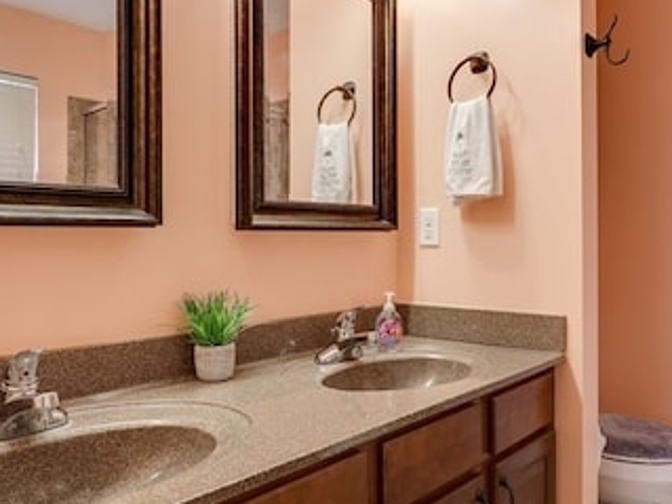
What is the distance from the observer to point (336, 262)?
1.92 metres

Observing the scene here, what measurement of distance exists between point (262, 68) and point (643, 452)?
5.44 feet

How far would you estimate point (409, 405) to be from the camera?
1.28 meters

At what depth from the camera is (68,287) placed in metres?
1.36

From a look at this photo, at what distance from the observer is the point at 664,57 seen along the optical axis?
8.09 feet

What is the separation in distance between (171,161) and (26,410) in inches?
24.1

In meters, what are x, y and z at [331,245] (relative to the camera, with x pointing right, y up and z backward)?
(-0.01, 0.02, -1.90)

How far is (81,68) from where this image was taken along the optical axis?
1.36 meters

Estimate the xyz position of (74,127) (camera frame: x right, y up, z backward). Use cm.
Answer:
(-52, 25, -135)

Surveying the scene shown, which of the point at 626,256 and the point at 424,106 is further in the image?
the point at 626,256

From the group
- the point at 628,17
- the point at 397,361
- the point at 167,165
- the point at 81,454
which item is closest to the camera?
the point at 81,454

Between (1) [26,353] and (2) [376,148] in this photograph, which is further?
(2) [376,148]

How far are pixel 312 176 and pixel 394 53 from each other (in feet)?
1.69

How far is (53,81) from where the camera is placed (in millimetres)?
1325

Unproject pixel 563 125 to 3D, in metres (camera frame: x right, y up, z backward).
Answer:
(0.63, 0.35, -1.72)

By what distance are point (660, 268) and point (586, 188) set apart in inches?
40.6

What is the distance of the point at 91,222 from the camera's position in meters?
1.34

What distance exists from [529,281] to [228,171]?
2.91ft

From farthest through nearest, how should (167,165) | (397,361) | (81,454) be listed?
(397,361) → (167,165) → (81,454)

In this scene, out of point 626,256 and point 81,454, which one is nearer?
point 81,454

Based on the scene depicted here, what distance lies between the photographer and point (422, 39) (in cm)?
203

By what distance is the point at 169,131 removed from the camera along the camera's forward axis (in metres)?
1.50

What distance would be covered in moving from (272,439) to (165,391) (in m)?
0.43
